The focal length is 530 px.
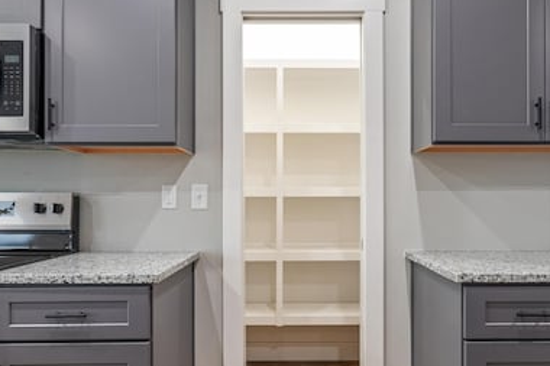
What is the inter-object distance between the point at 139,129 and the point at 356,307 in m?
2.10

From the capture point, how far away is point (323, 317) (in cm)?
342

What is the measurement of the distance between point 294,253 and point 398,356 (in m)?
1.15

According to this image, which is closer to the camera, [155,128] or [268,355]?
[155,128]

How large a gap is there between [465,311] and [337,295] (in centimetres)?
205

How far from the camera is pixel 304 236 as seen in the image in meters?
3.71

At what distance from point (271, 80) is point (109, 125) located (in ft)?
5.67

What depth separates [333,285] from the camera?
371 centimetres

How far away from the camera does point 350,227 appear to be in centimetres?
369

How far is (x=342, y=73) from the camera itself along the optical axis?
145 inches

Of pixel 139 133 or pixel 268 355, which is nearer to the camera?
pixel 139 133

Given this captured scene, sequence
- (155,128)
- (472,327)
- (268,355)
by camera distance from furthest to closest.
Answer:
(268,355), (155,128), (472,327)

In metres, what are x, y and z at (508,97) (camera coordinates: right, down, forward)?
(0.93, -0.34, 2.07)

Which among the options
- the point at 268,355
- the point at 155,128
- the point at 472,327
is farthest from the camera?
the point at 268,355

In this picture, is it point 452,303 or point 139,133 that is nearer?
point 452,303

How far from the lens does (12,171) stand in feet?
8.33

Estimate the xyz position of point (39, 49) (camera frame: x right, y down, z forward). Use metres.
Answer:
(-0.92, -0.52, 2.14)

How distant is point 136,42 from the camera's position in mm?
2165

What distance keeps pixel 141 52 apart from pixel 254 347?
2.29 metres

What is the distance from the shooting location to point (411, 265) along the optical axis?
2.45 meters

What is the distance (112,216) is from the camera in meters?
2.52

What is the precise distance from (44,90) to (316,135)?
6.40 feet

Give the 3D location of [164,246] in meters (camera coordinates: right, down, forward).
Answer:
(-0.52, 0.30, 2.52)
